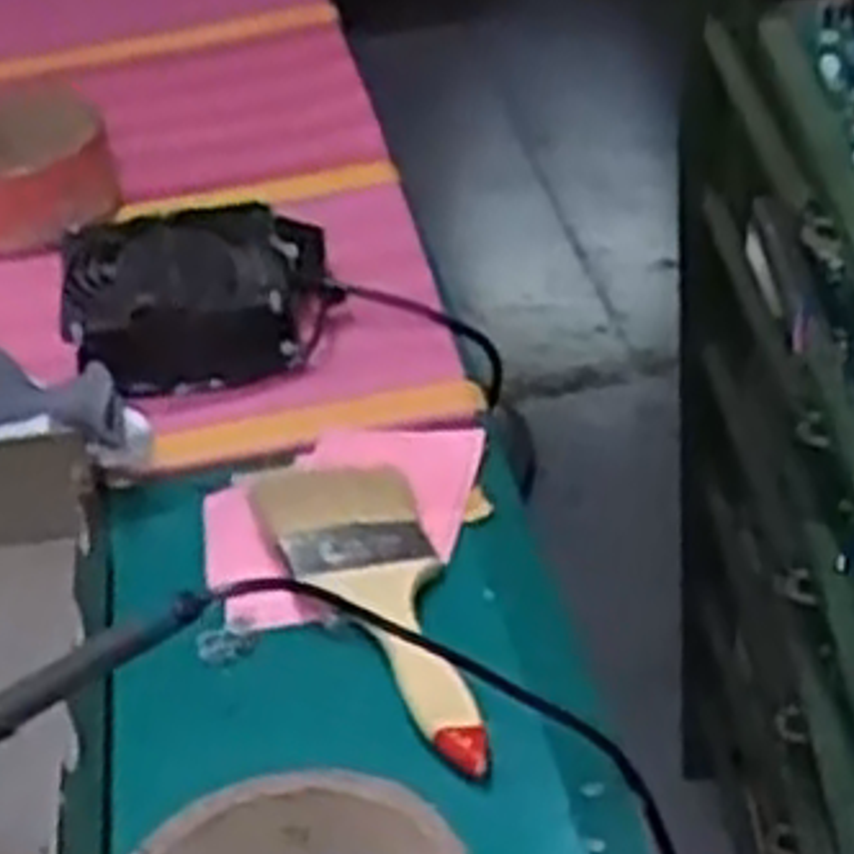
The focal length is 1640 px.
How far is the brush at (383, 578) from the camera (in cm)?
71.5
